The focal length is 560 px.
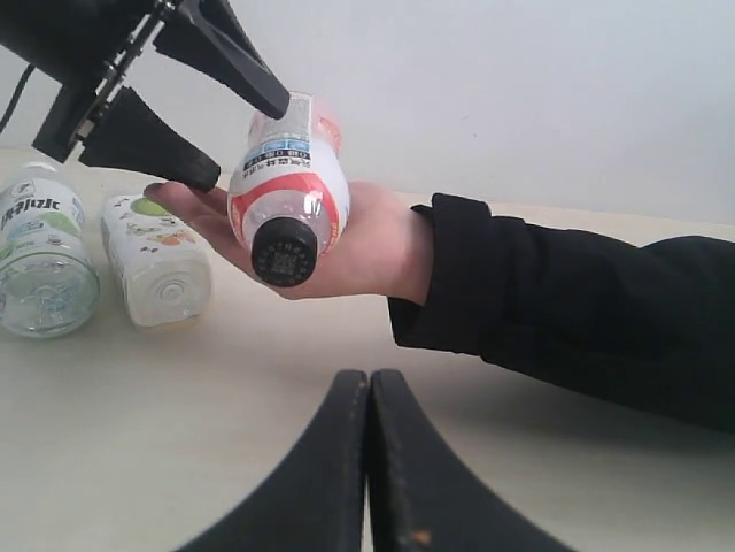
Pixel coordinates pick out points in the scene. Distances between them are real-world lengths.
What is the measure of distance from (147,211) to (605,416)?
35.5 cm

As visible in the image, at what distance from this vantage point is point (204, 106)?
24.63 inches

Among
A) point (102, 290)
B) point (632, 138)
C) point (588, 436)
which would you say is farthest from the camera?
point (632, 138)

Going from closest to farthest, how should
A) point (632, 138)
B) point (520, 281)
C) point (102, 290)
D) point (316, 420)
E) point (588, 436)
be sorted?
1. point (316, 420)
2. point (520, 281)
3. point (588, 436)
4. point (102, 290)
5. point (632, 138)

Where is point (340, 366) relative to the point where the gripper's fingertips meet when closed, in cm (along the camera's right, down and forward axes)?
(-1.7, 4.8, 27.9)

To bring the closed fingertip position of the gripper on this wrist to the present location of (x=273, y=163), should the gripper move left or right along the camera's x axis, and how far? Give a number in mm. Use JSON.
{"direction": "left", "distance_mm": 38}

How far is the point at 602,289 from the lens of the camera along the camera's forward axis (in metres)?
0.291

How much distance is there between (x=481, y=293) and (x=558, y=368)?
0.058 metres

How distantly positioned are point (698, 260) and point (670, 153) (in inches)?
14.16

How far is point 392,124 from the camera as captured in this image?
24.36 inches

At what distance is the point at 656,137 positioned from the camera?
0.600m

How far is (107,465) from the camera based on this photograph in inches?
12.49

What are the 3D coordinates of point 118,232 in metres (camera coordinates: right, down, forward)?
(-0.177, -0.015, 0.408)

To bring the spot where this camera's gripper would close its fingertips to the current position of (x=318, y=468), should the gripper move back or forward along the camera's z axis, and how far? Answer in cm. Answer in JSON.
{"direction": "back", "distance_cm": 4.1}

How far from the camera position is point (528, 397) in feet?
1.274

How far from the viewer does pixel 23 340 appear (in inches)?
15.59

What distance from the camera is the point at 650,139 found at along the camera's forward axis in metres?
0.602

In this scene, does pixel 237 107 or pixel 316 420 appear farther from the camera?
pixel 237 107

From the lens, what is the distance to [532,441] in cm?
35.6

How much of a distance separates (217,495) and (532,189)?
478 millimetres

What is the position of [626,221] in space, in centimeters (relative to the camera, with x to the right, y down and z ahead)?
(29.0, -3.6, 63.6)

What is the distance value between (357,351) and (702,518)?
229mm

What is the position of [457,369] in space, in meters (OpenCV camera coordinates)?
(0.066, 0.083, 0.405)

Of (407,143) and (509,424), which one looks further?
(407,143)

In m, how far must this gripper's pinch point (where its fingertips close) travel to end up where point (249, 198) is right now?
0.136

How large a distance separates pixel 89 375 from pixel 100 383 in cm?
1.2

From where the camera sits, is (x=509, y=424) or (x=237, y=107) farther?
(x=237, y=107)
